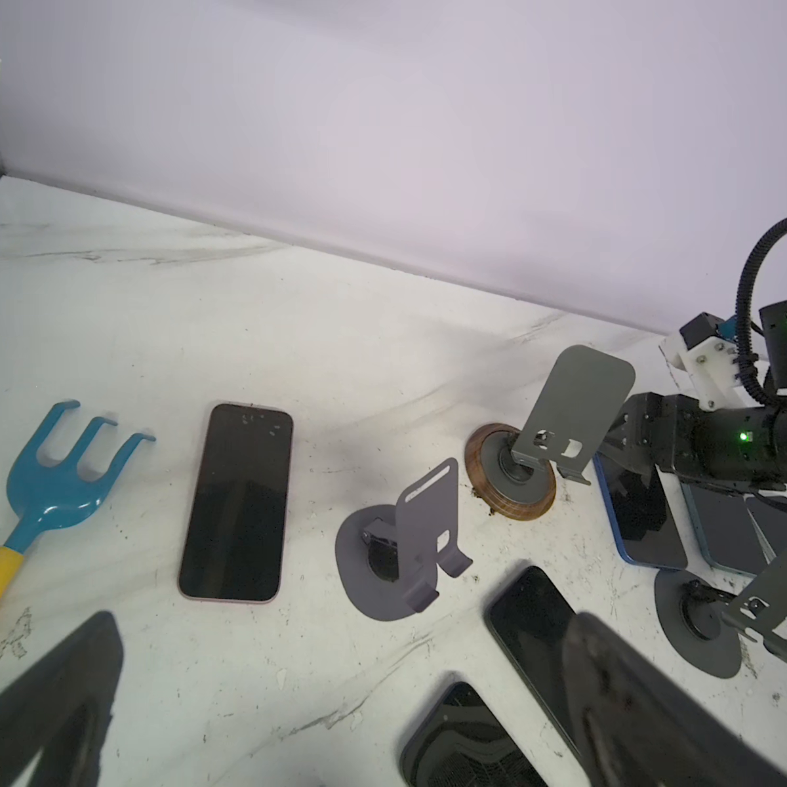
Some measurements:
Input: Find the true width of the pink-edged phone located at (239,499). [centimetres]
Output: Around 7.1 centimetres across.
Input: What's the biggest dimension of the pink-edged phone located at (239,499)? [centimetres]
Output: It's 14.5 centimetres long.
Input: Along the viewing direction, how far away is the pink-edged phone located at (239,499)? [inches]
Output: Depth: 13.5 inches.
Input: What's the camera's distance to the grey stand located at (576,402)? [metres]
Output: Estimated at 0.356 metres.
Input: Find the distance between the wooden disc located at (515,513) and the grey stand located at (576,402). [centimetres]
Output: Roughly 11.2 centimetres.
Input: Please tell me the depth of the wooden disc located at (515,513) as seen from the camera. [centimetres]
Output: Around 40.3 centimetres.
